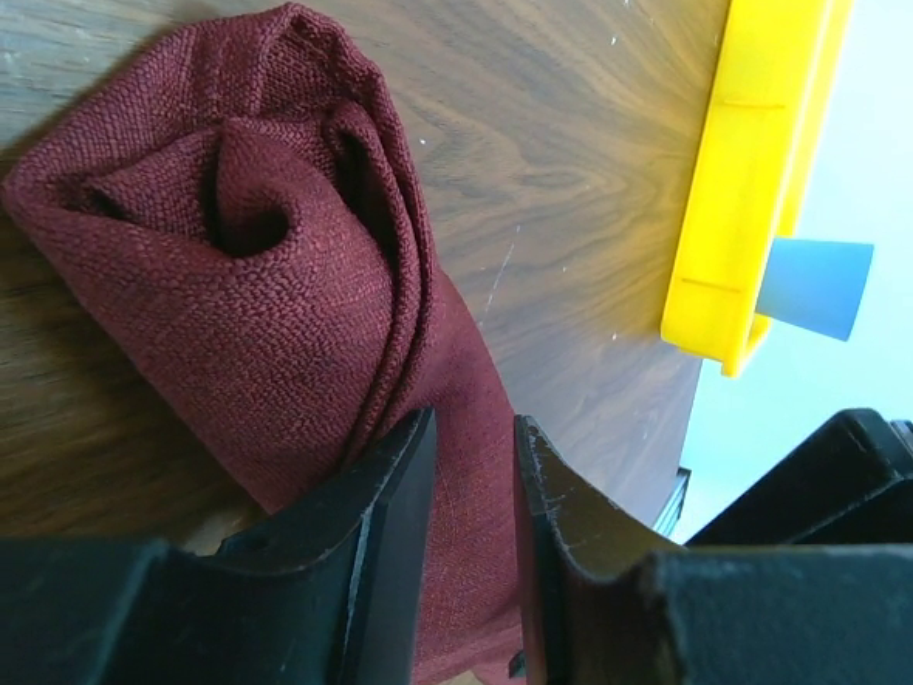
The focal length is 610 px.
Sideways distance, fingertips to the dark red cloth napkin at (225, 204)? I need it in centimeters. Tell me briefly. Answer: 3.6 cm left, more or less.
What's the range from the camera to the dark red cloth napkin? I need it in centimeters. Answer in a sentence. Answer: That's 9.5 cm.
